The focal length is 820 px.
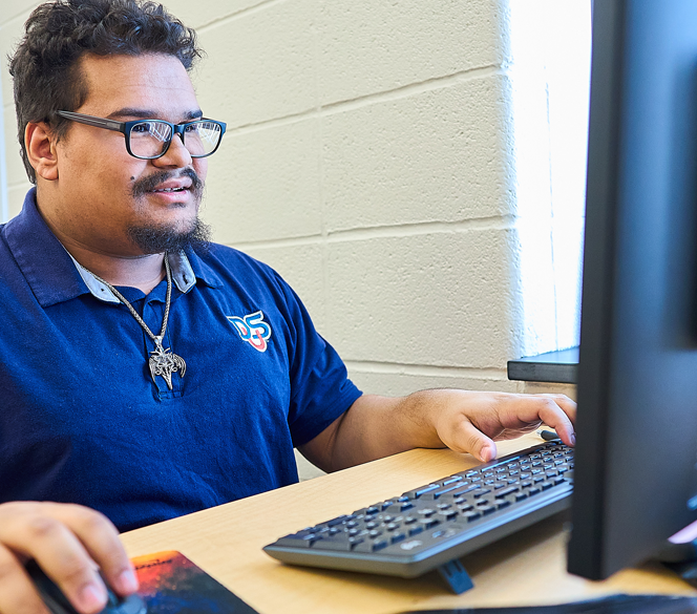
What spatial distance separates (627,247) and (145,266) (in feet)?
3.32

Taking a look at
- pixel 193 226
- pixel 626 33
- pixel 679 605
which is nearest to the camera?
pixel 626 33

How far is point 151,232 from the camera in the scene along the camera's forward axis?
128 centimetres

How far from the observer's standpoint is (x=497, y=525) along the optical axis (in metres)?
0.65

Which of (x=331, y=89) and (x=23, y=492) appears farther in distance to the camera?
(x=331, y=89)

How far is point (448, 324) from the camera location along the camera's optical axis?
60.3 inches

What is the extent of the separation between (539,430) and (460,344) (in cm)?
43

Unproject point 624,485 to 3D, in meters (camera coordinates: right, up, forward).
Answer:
(0.15, -0.09, 0.44)

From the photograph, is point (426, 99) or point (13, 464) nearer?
point (13, 464)

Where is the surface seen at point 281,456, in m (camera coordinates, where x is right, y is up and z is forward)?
(-0.11, -0.24, 1.32)

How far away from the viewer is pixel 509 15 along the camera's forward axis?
1408 millimetres

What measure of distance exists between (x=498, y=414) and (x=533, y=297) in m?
0.48

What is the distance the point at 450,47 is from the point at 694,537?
1060 mm

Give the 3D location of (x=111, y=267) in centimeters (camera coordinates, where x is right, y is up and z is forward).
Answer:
(-37, 6, 128)

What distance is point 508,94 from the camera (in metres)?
1.41

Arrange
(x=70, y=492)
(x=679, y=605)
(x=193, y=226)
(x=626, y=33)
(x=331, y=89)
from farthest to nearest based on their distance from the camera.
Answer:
(x=331, y=89)
(x=193, y=226)
(x=70, y=492)
(x=679, y=605)
(x=626, y=33)

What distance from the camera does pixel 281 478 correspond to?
1335 millimetres

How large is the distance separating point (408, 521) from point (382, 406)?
0.64m

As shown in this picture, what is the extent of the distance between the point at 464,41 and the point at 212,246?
578 millimetres

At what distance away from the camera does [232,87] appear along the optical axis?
1908 millimetres

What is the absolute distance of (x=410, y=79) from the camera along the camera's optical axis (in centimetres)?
154

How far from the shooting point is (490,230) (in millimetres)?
1449

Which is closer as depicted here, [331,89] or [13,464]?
[13,464]
